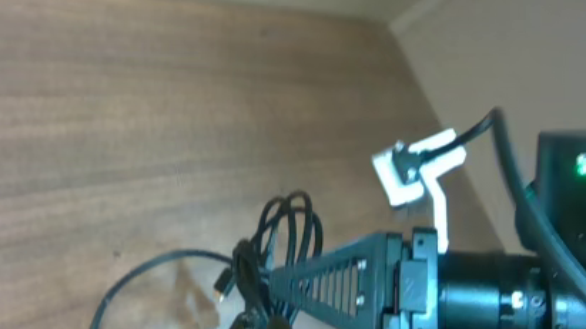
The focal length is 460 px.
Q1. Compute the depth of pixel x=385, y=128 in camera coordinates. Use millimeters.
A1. 747 mm

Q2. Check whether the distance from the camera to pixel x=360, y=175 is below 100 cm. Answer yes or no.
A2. yes

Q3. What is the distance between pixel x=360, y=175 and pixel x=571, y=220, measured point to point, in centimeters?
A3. 41.7 cm

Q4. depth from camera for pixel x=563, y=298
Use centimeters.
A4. 24.0 cm

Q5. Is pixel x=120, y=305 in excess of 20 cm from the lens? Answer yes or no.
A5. yes

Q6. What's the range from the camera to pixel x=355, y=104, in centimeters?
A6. 72.3 cm

